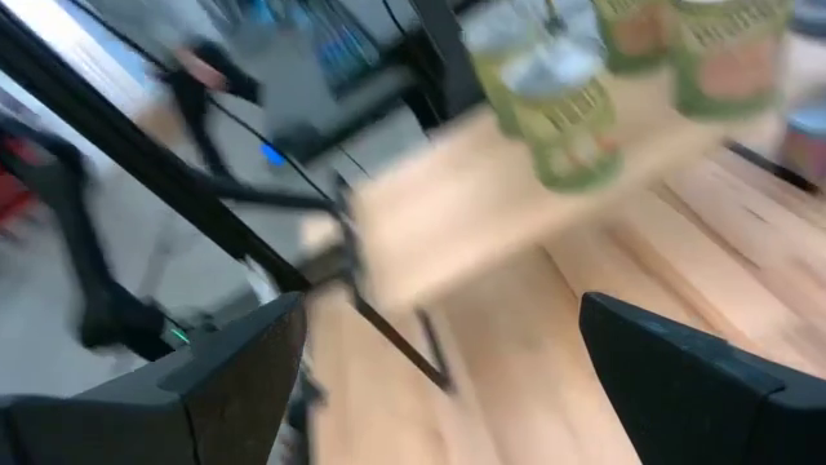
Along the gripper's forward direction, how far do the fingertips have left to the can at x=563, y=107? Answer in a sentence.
In the pointing direction, the distance still to close between the jaws and the can at x=563, y=107 is 195 millimeters.
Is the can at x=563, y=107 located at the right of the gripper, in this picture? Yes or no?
Yes
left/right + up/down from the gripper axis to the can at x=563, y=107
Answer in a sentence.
Aligning the claw with the can at x=563, y=107 in the gripper frame takes 91 millimeters to the right and 38 millimeters up.
